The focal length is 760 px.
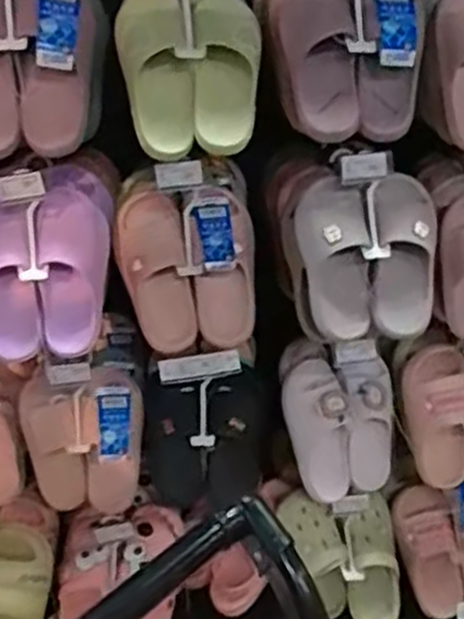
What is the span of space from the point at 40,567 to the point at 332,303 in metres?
0.779

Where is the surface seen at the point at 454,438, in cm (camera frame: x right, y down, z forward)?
(42.0, 24.2, 144.5)

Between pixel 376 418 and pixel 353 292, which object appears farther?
pixel 376 418

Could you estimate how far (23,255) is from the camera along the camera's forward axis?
1165 mm

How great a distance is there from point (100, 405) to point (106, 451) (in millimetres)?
86

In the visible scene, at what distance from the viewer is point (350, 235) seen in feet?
3.753

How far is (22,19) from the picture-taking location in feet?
3.381

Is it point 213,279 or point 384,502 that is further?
point 384,502

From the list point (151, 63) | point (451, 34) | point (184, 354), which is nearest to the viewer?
point (151, 63)

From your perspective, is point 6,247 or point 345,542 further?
point 345,542

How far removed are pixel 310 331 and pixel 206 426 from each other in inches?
11.14

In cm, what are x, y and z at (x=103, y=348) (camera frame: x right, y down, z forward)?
(-27.1, 8.0, 163.1)

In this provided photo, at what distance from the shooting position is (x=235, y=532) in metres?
0.588

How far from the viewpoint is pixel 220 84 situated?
3.575ft

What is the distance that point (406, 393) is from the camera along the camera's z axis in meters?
1.486

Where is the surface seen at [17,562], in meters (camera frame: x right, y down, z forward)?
(-0.403, 0.475, 1.495)

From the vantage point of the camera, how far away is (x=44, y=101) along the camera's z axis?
3.526 ft

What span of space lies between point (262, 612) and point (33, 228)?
3.044 feet

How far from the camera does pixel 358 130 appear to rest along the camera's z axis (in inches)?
44.24

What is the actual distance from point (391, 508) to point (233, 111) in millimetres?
933

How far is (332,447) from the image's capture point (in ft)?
4.608

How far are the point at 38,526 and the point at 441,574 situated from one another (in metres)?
0.820

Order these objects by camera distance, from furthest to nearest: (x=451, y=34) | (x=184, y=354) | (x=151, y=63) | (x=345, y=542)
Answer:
(x=345, y=542)
(x=184, y=354)
(x=451, y=34)
(x=151, y=63)
